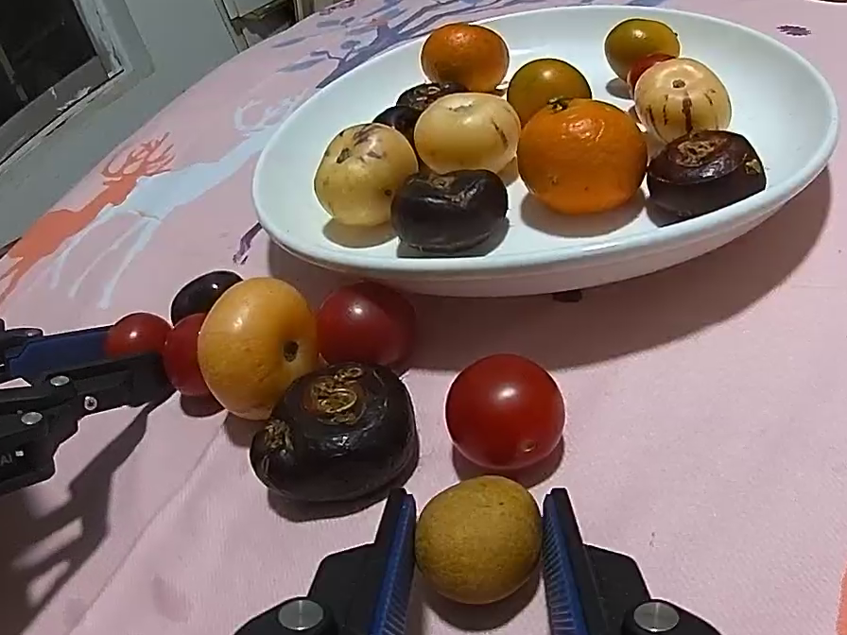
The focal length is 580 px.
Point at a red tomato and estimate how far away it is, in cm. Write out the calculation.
Pixel: (505, 408)
Edges: (450, 434), (559, 390)
Size in pixels = sqrt((559 - 450)^2 + (434 - 390)^2) = 118 px
Real size: about 2.9 cm
Depth = focal length * real size / size in pixels = 580 * 2.9 / 118 = 14.3 cm
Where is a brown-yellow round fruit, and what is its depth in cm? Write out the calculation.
Pixel: (478, 532)
Edges: (477, 477), (477, 603)
Size in pixels = 603 - 477 = 126 px
Real size: about 2.7 cm
Depth = focal length * real size / size in pixels = 580 * 2.7 / 126 = 12.4 cm
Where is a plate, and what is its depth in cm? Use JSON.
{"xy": [784, 101], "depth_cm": 21.6}
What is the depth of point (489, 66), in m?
0.281
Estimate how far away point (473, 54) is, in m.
0.275
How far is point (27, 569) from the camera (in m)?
0.155
